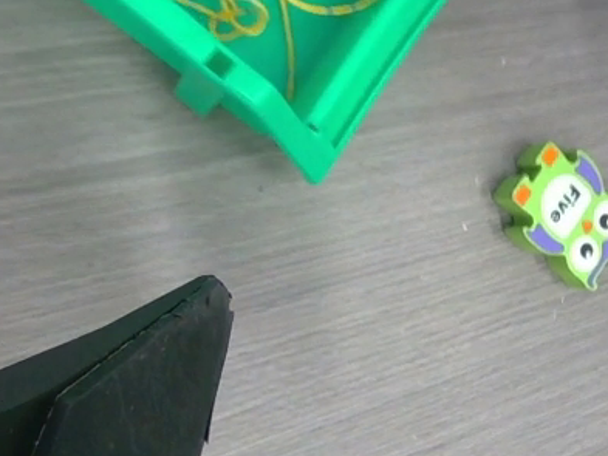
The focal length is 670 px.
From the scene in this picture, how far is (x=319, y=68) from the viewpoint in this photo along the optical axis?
0.28 metres

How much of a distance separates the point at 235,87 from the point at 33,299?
0.12 m

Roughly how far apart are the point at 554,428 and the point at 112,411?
289 mm

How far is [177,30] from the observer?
20.6 centimetres

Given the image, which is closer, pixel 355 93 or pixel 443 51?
pixel 355 93

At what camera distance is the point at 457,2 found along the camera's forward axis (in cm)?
31.4

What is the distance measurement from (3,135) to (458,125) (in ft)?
0.62

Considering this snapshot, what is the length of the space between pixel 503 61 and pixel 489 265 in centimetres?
10.3

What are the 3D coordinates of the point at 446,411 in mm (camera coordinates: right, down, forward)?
(69, 89, 316)

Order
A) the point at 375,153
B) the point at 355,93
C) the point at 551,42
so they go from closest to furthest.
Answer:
the point at 355,93, the point at 375,153, the point at 551,42

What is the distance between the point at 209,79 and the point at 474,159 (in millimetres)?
150

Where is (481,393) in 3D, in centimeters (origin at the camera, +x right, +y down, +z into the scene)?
(8.8, 8.2, 32.1)

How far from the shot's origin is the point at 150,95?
11.11 inches

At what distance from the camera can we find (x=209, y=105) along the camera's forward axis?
26.2cm

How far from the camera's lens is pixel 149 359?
4.50 inches

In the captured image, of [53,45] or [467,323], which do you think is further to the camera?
[467,323]

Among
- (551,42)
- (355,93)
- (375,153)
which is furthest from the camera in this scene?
(551,42)

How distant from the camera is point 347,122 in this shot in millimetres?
270

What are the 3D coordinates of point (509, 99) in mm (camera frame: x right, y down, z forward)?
(103, -65, 322)

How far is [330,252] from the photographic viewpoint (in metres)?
0.30

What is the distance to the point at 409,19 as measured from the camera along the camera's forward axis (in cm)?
26.8

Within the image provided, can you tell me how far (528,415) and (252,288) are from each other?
155 millimetres
